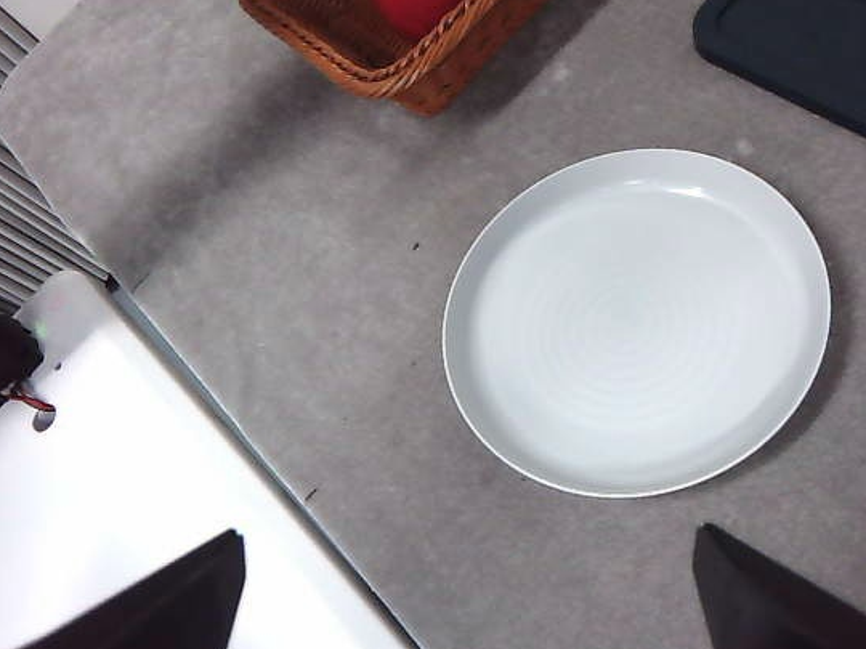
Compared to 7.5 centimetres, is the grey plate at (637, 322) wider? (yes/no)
yes
